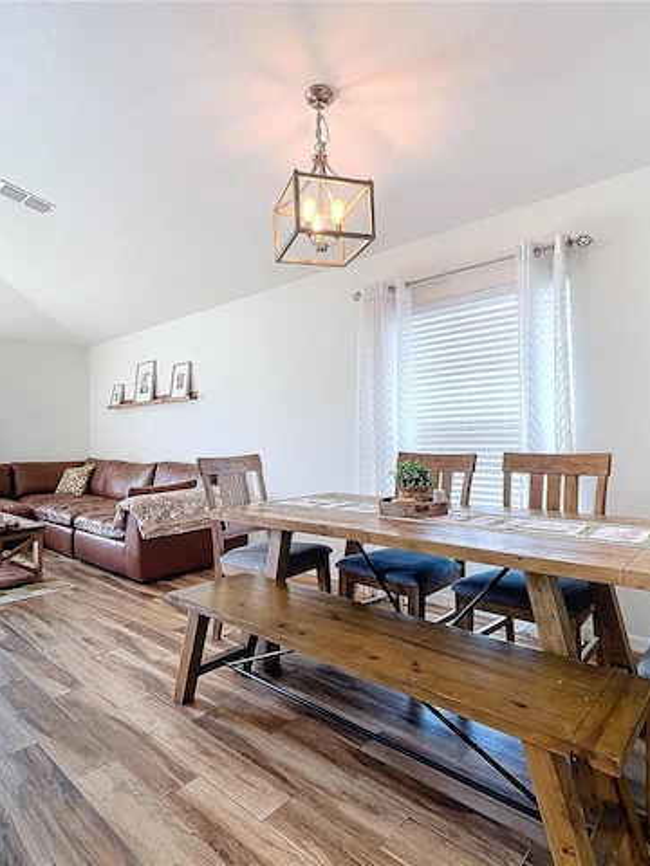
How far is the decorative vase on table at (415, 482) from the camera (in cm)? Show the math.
Edge pixels: (415, 459), (415, 501)
True span ≈ 18.0 cm
Span in pixels = 501 - 459 = 42 px
Focal length ≈ 490 px
Distance from the camera = focal length · true span / span in pixels = 490 · 18.0 / 42 = 210.0 cm
